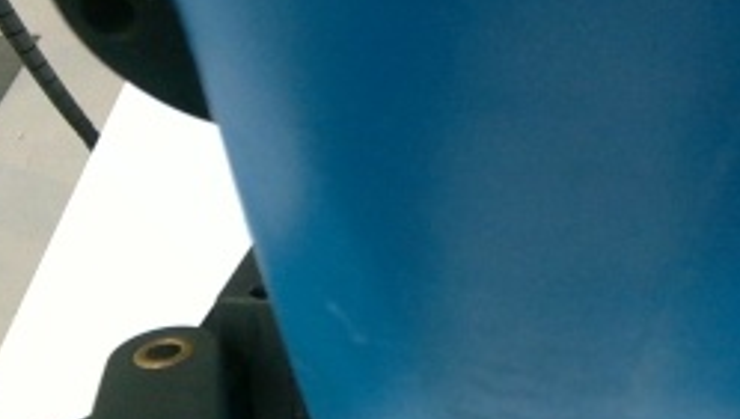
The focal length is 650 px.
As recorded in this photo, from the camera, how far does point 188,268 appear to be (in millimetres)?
318

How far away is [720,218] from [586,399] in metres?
0.022

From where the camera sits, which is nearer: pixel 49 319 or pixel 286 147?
pixel 286 147

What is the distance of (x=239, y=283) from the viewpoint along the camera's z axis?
0.088 meters

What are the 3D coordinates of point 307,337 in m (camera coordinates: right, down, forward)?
(-0.006, 0.012, 0.063)

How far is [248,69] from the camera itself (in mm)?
43

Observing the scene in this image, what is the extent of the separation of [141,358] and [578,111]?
5.8 centimetres

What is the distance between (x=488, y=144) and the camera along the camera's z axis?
4.0 cm

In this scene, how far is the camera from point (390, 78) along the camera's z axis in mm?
38

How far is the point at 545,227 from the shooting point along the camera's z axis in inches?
1.69

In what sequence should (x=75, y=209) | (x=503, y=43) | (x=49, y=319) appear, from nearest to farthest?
(x=503, y=43) < (x=49, y=319) < (x=75, y=209)

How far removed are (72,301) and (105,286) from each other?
0.048ft

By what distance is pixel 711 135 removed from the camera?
0.037 meters

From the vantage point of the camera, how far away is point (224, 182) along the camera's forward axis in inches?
13.99

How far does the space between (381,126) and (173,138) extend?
1.181 feet

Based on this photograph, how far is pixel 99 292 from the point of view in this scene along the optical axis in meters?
0.312

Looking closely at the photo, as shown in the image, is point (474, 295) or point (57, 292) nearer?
point (474, 295)

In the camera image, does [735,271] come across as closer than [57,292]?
Yes

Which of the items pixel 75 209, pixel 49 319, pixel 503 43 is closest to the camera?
pixel 503 43

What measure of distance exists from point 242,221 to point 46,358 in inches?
4.06

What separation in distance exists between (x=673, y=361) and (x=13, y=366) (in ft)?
0.983

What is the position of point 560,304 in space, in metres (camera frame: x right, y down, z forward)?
(0.014, 0.007, 0.048)

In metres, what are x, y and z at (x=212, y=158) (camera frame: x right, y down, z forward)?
(-0.086, -0.028, 0.369)
